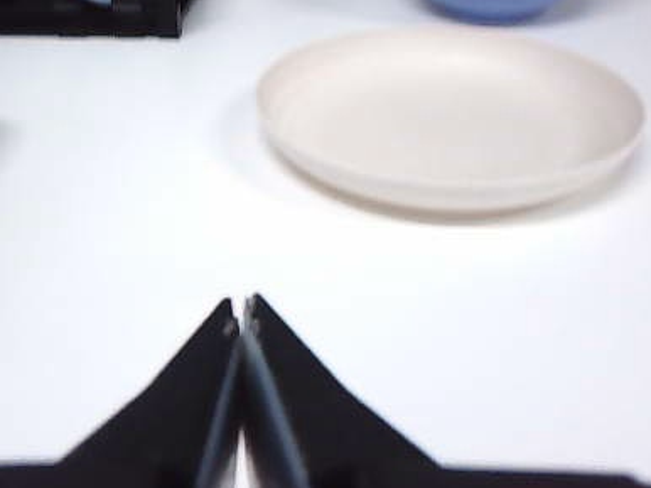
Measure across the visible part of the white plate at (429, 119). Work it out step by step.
Physical size ≈ 18.9 cm
Edge pixels: (261, 114), (642, 127)
Size in the image = √((642 - 261)² + (127 - 114)²) = 381 px
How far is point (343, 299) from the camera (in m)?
0.31
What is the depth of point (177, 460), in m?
0.08
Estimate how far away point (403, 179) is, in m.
0.34
